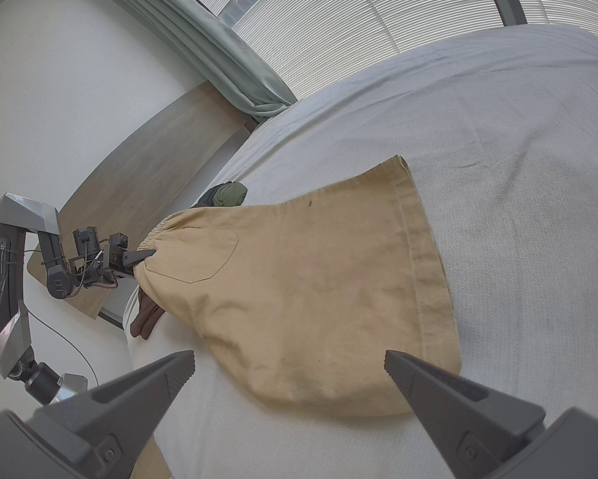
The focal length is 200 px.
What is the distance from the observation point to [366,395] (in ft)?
0.350

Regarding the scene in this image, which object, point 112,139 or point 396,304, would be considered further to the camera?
point 112,139

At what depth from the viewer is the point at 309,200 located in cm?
29.7

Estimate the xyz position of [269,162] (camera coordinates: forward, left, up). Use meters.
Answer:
(0.588, 0.086, 0.230)

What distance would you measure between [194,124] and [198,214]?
0.968 metres

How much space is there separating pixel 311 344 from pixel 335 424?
2.58 inches

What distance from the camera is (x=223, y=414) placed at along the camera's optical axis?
16.6 centimetres

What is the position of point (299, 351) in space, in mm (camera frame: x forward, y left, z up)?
(159, -1, -94)

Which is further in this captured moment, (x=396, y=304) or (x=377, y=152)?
(x=377, y=152)

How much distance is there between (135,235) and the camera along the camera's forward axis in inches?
30.37

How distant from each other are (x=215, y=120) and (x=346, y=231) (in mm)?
1265

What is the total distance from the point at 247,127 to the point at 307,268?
4.490 feet

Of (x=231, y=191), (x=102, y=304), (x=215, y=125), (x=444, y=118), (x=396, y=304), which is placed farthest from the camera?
(x=215, y=125)

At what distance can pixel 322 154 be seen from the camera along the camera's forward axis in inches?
15.58

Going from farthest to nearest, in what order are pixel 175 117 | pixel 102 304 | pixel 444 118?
pixel 175 117 → pixel 102 304 → pixel 444 118

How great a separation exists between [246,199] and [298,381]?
450 mm

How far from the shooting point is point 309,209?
0.286 m

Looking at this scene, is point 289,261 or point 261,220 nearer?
point 289,261

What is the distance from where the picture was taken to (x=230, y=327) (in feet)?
0.672

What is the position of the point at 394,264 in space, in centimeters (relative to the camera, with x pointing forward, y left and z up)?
(17.0, -8.4, -2.1)

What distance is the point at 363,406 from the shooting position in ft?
0.355

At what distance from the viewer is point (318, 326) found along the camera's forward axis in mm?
170

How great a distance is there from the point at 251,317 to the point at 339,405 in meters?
0.122
